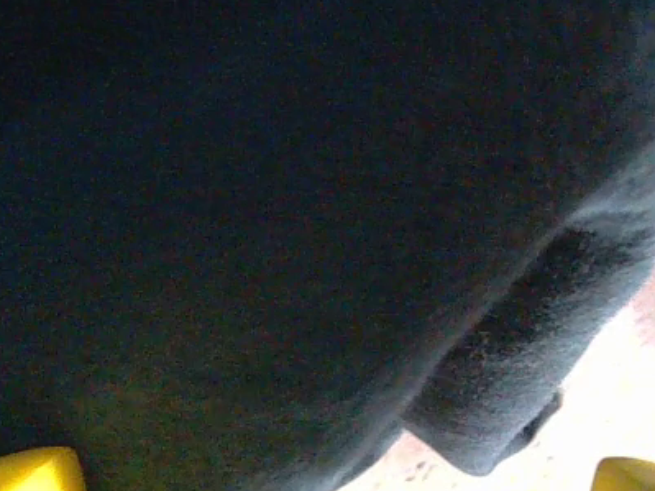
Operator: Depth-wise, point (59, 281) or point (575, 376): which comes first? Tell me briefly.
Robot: Point (59, 281) is closest.
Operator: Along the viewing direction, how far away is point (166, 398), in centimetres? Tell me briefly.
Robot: Roughly 9.5 centimetres from the viewpoint.
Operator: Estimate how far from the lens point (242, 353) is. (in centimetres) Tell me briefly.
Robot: About 9.2 centimetres.
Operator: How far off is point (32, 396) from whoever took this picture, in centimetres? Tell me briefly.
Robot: 9.9 centimetres from the camera.
